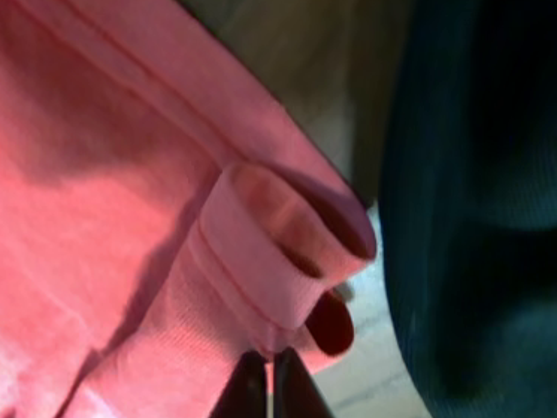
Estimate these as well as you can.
does the camera sit more than 30 centimetres from the surface at (72, 211)
Answer:
no
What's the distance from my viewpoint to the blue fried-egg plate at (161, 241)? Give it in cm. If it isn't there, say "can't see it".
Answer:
can't see it
What depth would a depth sensor at the camera report for the surface at (308, 148)? Give it in cm.
Answer:
approx. 9.3 centimetres
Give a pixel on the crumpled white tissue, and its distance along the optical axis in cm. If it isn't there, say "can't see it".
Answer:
can't see it
